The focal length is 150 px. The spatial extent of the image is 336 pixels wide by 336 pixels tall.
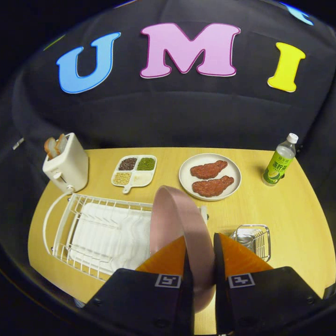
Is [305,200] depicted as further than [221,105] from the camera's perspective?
No

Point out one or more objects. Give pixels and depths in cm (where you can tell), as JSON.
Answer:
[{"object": "small wire basket", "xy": [253, 241]}, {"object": "wooden table", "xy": [290, 214], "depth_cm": 31.3}, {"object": "pink plate", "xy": [179, 224]}, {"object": "white toaster", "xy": [65, 166]}, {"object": "white wire dish rack", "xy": [99, 234]}, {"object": "green-labelled bottle", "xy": [279, 160], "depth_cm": 33.6}]

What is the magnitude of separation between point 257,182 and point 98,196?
53.8cm

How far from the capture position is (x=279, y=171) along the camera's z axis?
35.4 centimetres

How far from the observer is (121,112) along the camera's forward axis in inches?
22.64

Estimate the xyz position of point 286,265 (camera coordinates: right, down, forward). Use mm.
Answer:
(258, 270, 203)

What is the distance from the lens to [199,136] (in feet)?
2.10

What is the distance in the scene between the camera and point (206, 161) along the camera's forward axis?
1.732 feet

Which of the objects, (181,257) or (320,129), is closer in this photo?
(181,257)

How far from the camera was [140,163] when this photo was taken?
1.830 feet

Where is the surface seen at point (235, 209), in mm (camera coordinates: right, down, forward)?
(179, 130, 372)

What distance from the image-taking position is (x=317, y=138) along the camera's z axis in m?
0.53

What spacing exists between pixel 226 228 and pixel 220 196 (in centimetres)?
11.0

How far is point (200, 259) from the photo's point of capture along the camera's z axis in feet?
0.28

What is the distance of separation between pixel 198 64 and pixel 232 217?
575 mm

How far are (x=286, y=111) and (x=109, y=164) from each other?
817 millimetres

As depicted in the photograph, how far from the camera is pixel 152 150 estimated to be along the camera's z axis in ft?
2.06
